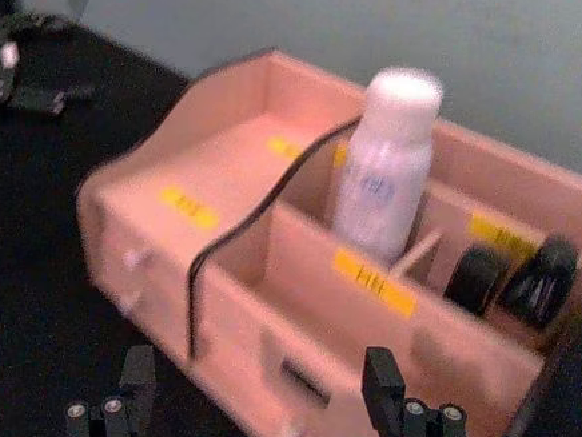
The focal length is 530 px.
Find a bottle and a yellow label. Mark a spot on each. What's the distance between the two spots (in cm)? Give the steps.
Bottle: at (386, 171), depth ≈ 26.2 cm
Yellow label: at (347, 262), depth ≈ 28.7 cm
Offset in the image plane ≈ 5.0 cm
Depth offset = 28.7 - 26.2 = 2.5 cm
Distance = √(offset in the image plane² + depth offset²) = √(5.0² + 2.5²) = 5.6 cm
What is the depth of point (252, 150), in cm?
40.6
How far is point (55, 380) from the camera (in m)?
0.332
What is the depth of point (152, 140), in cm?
37.3
